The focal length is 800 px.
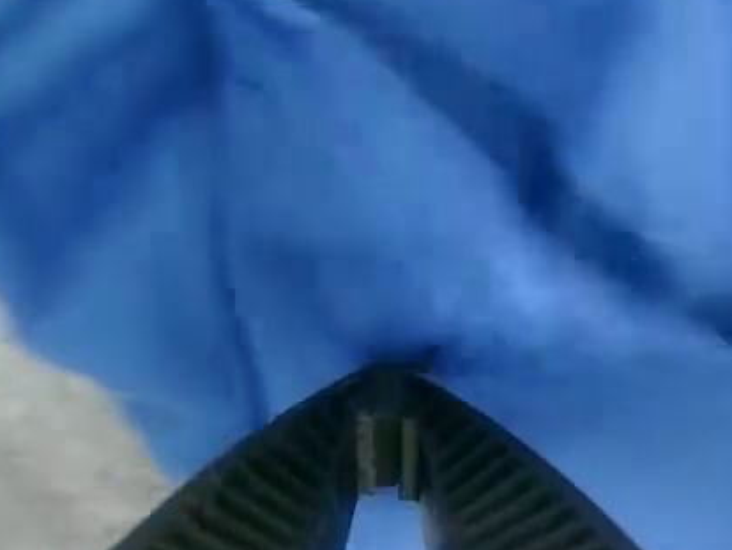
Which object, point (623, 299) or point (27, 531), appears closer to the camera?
point (623, 299)

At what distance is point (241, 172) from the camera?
134 millimetres

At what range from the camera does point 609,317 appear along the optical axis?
0.139 meters

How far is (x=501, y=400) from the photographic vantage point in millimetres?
147

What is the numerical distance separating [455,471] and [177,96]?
2.88 inches

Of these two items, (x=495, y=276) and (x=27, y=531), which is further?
(x=27, y=531)

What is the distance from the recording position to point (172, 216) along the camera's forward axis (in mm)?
139

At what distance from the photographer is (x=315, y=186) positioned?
13.3 centimetres

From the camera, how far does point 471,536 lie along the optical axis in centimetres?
9.2

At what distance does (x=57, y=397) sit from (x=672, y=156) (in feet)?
0.415

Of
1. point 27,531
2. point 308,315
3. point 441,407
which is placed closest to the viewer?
point 441,407

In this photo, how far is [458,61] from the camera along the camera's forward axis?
0.405ft

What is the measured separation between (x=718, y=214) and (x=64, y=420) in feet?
0.435

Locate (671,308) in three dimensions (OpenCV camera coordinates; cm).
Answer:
(5.4, 0.6, 13.8)

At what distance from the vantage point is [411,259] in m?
0.136

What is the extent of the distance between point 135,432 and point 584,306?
0.311ft

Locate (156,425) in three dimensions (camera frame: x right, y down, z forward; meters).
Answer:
(-0.041, 0.029, 0.163)

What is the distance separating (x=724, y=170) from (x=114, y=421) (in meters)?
0.127

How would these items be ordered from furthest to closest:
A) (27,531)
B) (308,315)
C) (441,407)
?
1. (27,531)
2. (308,315)
3. (441,407)

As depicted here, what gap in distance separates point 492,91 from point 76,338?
0.085 meters

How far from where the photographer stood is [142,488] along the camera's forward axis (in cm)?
17.6

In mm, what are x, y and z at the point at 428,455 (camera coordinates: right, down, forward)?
(9, 25, 110)
